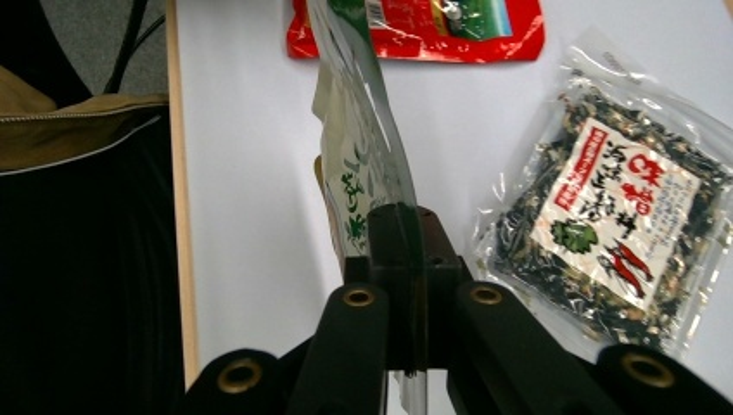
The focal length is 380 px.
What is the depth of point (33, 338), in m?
0.247
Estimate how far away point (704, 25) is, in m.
0.348
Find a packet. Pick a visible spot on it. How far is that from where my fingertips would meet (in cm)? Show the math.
Where the fingertips would meet: at (395, 236), depth ≈ 11.2 cm
Packet: at (602, 236), depth ≈ 27.4 cm
Ahead = object depth - fingertip depth = 27.4 - 11.2 = 16.2 cm
Right of the fingertips ≈ 16.5 cm
Down from the fingertips ≈ 1.2 cm
Straight-line distance = √(ahead² + right² + down²) = √(16.2² + 16.5² + 1.2²) = 23.2 cm
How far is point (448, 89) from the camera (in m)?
0.315
